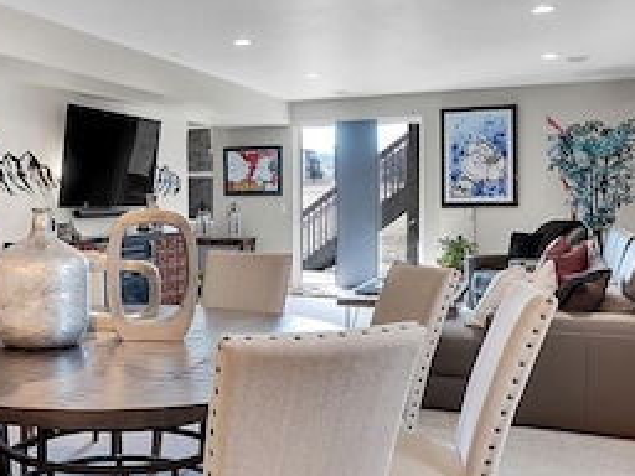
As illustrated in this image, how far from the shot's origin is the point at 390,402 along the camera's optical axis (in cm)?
162

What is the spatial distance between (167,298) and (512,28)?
14.0 ft

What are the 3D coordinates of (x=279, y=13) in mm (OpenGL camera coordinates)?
(-270, 1493, -5193)

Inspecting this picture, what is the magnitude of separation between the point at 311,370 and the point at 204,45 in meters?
5.04

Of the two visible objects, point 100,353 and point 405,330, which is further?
point 100,353

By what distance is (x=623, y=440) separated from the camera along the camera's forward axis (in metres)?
4.21

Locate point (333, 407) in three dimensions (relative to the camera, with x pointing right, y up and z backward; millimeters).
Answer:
(20, -318, -1526)

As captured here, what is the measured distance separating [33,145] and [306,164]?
487 cm

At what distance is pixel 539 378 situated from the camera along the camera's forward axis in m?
4.28

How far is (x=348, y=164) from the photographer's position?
1038 centimetres

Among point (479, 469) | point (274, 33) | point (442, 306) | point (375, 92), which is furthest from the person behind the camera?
point (375, 92)

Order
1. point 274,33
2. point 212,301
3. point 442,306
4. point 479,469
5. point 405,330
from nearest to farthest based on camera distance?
point 405,330 < point 479,469 < point 442,306 < point 212,301 < point 274,33

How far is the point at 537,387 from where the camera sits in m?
4.29

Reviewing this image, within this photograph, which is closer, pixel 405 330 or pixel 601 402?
pixel 405 330

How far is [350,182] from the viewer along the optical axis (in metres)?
10.4

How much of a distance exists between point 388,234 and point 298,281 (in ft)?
4.28

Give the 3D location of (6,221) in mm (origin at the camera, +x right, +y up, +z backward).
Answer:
(-2545, 126, -6076)

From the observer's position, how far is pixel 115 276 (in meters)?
2.35

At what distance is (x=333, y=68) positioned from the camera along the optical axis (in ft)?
24.6

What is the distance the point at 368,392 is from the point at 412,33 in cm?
488

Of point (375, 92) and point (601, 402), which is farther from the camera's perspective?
point (375, 92)

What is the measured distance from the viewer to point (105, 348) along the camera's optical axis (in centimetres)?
231

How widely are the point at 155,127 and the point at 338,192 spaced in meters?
3.13
